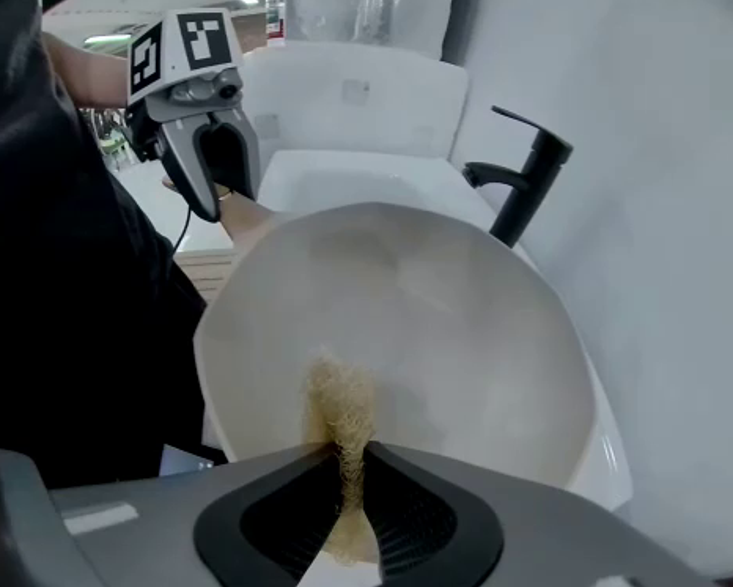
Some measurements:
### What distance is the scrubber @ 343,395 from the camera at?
10.5 centimeters

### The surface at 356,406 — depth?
10.2 centimeters

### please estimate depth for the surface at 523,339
21.8 centimeters

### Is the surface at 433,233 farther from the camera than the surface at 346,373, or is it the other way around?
the surface at 433,233

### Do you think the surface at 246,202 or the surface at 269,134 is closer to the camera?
the surface at 246,202

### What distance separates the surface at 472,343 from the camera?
24.6 centimeters

